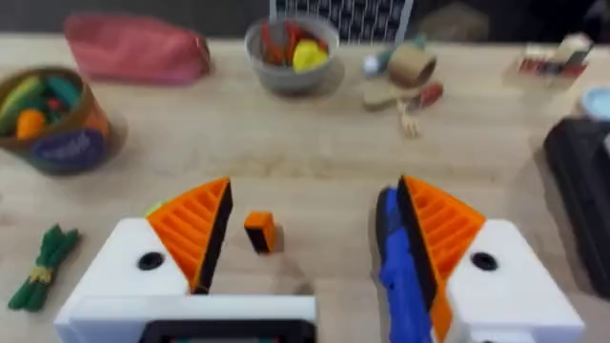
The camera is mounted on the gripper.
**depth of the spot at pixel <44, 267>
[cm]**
40.4 centimetres

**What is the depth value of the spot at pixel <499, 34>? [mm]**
1733 millimetres

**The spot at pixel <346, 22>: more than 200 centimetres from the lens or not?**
no

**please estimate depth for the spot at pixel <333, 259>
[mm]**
419 millimetres

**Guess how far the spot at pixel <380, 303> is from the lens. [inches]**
15.4 inches

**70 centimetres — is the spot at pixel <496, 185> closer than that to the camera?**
yes

